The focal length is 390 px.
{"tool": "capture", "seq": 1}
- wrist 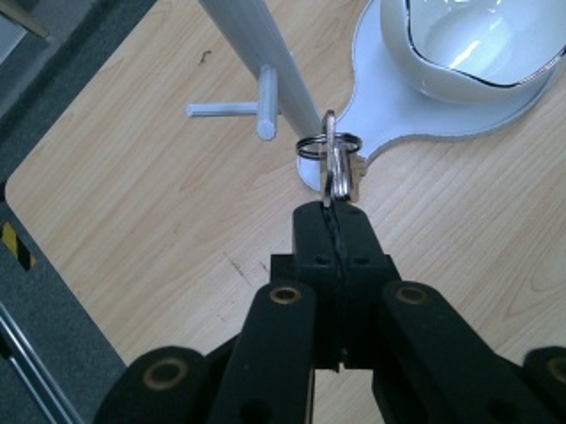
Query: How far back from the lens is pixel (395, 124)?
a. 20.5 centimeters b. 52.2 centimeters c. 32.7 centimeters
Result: c.
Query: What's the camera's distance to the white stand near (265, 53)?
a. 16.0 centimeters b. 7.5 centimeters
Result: a.
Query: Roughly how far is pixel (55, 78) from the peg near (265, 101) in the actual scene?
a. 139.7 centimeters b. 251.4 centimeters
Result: a.
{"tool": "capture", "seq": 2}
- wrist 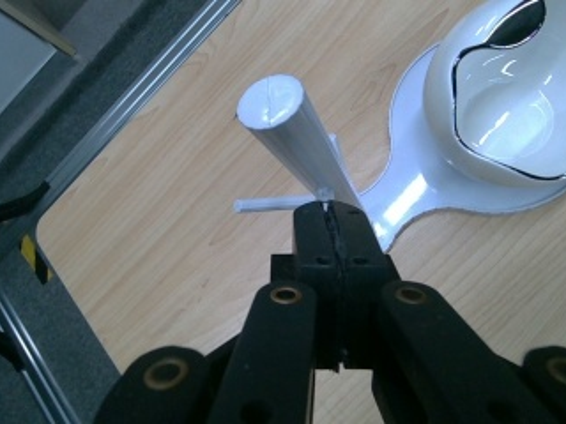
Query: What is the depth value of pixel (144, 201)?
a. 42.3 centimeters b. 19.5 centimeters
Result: a.
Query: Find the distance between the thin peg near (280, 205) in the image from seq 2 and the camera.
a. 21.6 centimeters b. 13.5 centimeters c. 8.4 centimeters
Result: a.
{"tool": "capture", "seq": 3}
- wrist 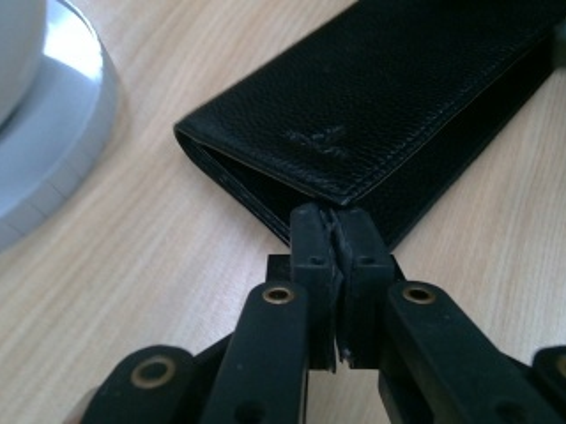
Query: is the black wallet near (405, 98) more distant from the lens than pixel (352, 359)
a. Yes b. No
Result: a.
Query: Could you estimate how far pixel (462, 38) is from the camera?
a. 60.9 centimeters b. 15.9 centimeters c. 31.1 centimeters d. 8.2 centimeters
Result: b.
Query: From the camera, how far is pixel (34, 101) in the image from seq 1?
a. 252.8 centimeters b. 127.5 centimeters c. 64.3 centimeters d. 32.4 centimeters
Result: b.
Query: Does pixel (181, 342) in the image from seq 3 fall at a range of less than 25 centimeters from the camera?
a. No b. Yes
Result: b.
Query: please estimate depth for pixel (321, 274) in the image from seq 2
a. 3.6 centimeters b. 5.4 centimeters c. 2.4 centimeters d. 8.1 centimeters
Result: d.
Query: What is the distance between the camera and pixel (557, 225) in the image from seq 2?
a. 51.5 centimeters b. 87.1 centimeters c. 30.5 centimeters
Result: c.
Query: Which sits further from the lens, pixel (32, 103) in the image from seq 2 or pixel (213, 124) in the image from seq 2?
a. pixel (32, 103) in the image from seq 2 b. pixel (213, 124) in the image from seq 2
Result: a.
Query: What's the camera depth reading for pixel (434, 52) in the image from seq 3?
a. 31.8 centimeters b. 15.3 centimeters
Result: b.
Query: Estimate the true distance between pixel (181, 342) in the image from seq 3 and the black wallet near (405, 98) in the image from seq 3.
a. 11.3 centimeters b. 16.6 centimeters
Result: a.
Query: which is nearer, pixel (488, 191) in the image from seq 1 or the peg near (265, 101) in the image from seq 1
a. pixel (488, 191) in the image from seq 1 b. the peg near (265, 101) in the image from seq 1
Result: b.
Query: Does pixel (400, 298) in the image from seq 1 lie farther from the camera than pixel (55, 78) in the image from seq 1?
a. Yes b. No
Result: b.
